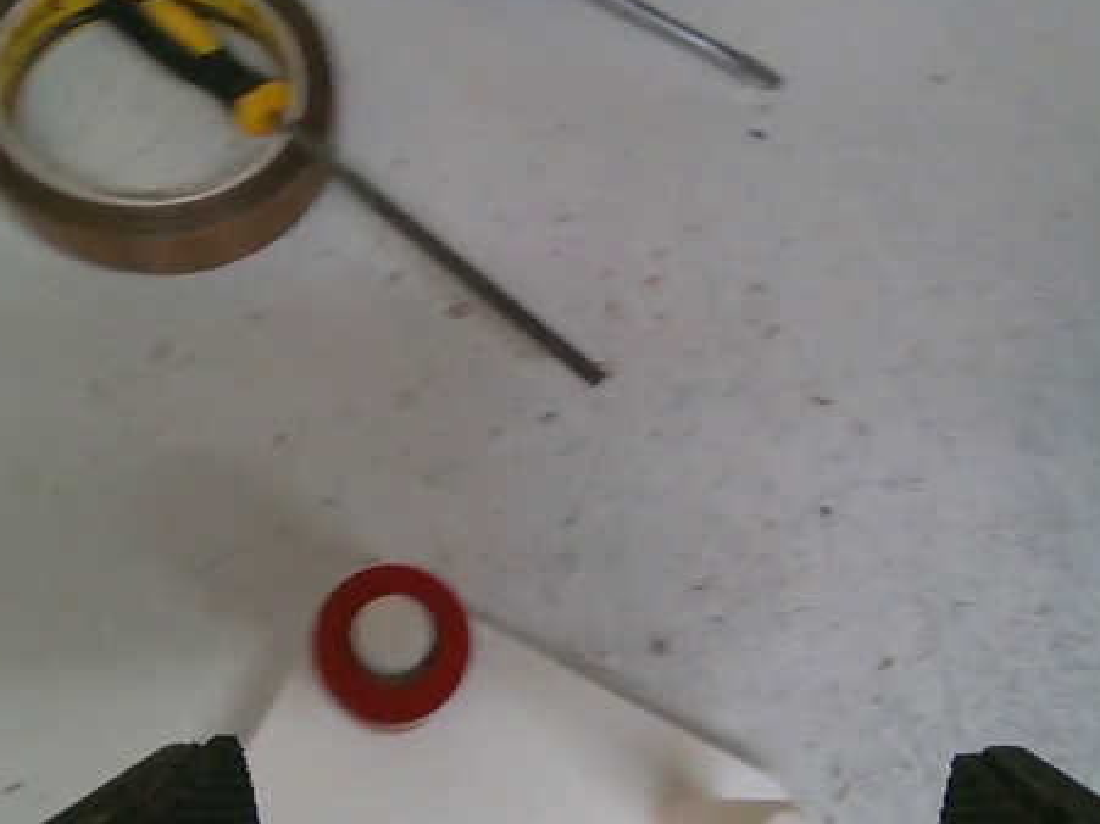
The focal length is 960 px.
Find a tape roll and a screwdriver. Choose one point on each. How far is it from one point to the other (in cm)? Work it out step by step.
Tape roll: pixel (386, 700), depth: about 16.9 cm
Screwdriver: pixel (159, 23), depth: about 25.8 cm
Offset in the image plane: about 18.3 cm
Depth offset = 25.8 - 16.9 = 8.9 cm
Total distance = sqrt(offset in the image plane^2 + depth offset^2) = sqrt(18.3^2 + 8.9^2) = 20.3 cm
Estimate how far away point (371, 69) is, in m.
0.294
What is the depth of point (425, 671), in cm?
17.2
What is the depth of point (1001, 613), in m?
0.274
